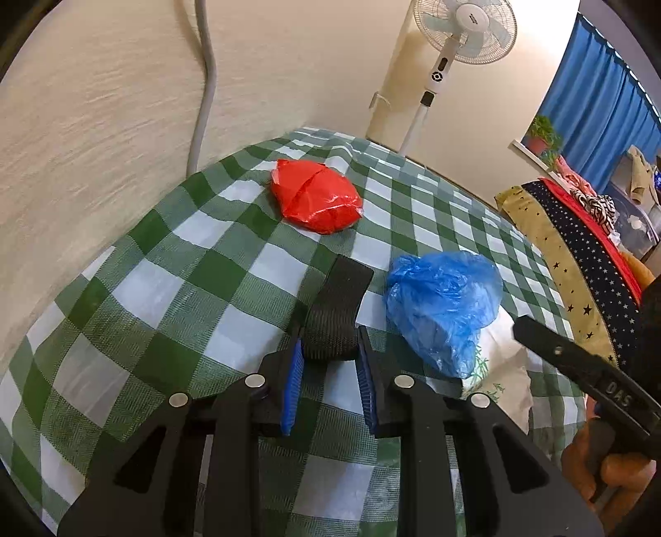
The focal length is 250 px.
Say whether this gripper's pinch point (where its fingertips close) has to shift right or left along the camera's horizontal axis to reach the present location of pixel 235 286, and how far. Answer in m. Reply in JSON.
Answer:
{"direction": "left", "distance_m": 0.051}

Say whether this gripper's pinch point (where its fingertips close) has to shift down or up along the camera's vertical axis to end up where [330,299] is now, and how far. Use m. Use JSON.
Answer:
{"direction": "up", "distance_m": 0.020}

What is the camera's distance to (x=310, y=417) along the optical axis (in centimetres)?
10.2

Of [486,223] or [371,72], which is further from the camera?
[371,72]

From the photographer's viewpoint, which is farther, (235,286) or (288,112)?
(288,112)

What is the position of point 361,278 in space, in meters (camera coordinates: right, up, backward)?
(0.017, -0.005, -0.142)

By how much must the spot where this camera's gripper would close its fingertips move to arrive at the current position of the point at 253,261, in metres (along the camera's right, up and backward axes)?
(-0.046, 0.040, -0.018)

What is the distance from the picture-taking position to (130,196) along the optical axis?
12.8cm

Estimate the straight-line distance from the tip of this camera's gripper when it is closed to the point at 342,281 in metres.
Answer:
0.03

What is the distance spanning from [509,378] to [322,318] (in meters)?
0.15

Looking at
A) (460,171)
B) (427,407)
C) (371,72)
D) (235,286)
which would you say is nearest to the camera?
(427,407)

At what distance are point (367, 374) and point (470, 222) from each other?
0.30 metres

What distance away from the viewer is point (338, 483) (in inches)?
3.32

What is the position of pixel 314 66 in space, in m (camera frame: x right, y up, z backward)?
(-0.024, 0.293, -0.280)

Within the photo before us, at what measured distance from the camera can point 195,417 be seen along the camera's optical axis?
6.1cm

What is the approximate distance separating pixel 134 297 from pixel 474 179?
153.2 centimetres

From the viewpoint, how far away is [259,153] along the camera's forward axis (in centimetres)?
24.6

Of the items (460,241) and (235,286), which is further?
(460,241)

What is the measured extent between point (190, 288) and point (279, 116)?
10.49 inches

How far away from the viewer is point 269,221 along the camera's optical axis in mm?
177

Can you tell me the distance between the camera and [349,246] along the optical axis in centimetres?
19.5

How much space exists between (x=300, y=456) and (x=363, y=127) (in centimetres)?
120.0

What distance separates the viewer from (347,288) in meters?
0.13

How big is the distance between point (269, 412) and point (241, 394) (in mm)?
10

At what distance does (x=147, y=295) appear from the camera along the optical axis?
104 mm

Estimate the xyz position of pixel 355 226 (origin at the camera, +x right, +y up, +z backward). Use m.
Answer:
(0.021, 0.037, -0.216)

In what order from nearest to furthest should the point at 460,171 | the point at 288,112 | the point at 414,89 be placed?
the point at 288,112 < the point at 414,89 < the point at 460,171
